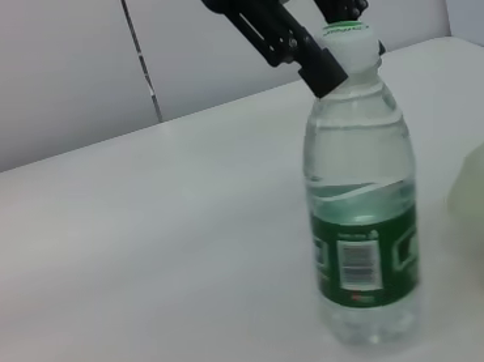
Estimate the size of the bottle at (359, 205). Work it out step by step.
Real size ≈ 18.7 cm
Opposite edges: (352, 21), (366, 345)
Size in the image = √((366 − 352)² + (345 − 21)²) = 324 px
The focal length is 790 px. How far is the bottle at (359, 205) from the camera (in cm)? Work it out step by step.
Distance from the camera = focal length × real size ÷ size in the image = 790 × 18.7 ÷ 324 = 45.6 cm
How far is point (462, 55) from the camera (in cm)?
88.3
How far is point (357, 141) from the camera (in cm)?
42.9
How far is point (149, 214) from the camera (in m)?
0.670
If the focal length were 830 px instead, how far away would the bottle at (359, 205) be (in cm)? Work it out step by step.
Distance from the camera = focal length × real size ÷ size in the image = 830 × 18.7 ÷ 324 = 47.9 cm
